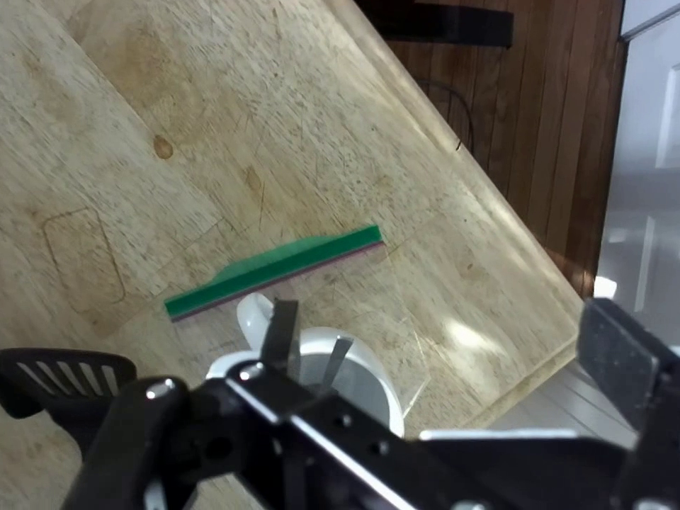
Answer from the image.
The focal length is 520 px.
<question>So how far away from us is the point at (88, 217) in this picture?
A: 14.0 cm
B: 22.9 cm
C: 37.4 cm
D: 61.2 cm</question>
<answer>C: 37.4 cm</answer>
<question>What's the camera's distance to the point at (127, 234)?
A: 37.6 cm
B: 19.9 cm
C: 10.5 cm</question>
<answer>A: 37.6 cm</answer>
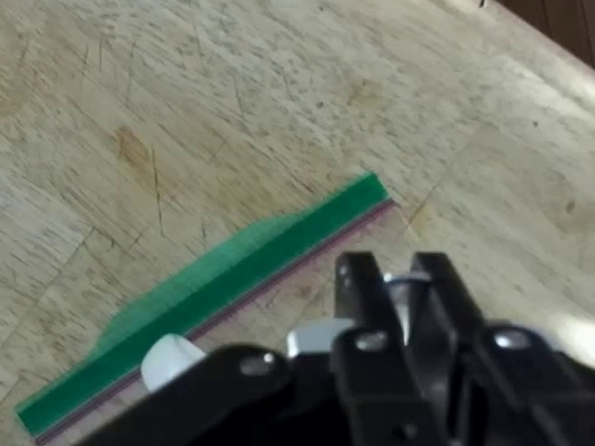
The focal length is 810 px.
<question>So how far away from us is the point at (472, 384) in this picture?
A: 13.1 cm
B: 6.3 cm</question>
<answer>A: 13.1 cm</answer>
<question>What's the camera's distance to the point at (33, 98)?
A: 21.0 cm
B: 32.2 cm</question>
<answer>B: 32.2 cm</answer>
